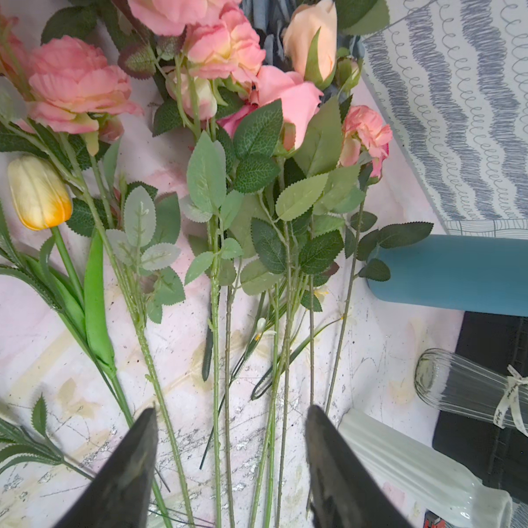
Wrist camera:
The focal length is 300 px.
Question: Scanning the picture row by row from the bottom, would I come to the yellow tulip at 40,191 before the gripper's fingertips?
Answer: No.

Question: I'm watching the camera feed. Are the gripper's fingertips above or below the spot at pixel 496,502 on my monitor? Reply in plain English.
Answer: The gripper's fingertips appear above the spot at pixel 496,502 in the photo.

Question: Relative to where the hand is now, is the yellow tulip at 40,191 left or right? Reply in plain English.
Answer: Left, as far as I can tell.

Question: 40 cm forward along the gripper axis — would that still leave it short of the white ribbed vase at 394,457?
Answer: No

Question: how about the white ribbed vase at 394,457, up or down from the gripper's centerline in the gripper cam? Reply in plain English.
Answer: The gripper should go down.

